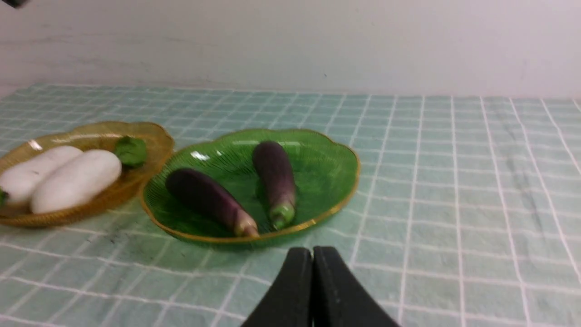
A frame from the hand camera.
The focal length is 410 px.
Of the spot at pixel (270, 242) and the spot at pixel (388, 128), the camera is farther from the spot at pixel (388, 128).
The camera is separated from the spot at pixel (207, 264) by 40.7 cm.
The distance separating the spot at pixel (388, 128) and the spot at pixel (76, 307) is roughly 49.0 cm.
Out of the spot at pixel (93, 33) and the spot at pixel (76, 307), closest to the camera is the spot at pixel (76, 307).
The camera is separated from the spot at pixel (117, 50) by 92.5 cm.
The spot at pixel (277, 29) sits 80.7 cm from the camera.
